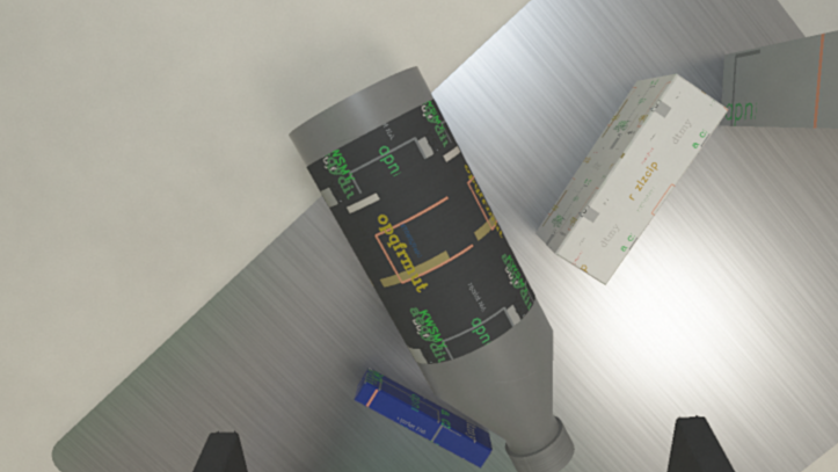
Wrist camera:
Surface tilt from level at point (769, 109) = 90 degrees
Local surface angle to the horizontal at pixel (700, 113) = 0 degrees
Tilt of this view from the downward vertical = 11 degrees
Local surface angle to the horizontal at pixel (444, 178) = 39 degrees
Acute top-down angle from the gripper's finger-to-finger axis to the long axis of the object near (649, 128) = 55 degrees
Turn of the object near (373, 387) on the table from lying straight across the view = 30 degrees
